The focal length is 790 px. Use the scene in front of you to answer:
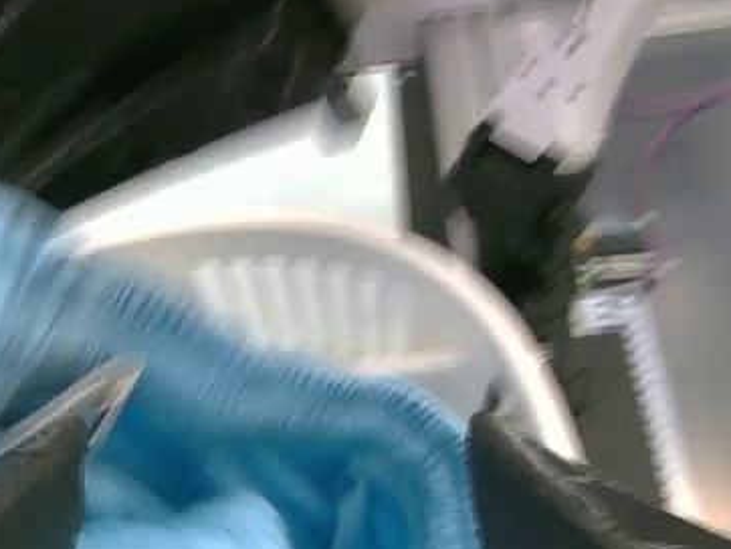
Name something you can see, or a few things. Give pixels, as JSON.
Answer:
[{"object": "shorts", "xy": [239, 477]}]

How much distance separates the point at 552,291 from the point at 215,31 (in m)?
0.475

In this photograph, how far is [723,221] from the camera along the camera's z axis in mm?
648

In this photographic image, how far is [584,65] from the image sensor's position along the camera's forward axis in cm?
48.0

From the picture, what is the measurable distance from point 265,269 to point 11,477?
0.416 m

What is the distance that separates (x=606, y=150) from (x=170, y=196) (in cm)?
38.2

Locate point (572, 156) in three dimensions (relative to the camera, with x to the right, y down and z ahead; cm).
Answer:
(12.5, -7.1, 50.3)

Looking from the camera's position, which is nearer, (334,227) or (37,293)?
(37,293)

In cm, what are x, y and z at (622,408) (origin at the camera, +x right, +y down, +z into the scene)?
(17.8, 9.4, 56.3)

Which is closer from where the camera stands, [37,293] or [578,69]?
[37,293]

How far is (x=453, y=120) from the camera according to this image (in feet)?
2.402

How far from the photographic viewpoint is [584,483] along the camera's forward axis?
0.109 metres

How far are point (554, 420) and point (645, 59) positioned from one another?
1.538 feet

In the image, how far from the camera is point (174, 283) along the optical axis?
0.528m

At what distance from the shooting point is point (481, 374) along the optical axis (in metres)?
0.456

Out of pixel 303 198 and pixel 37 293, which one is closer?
pixel 37 293

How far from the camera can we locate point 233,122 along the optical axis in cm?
16.6

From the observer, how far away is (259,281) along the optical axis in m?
0.530
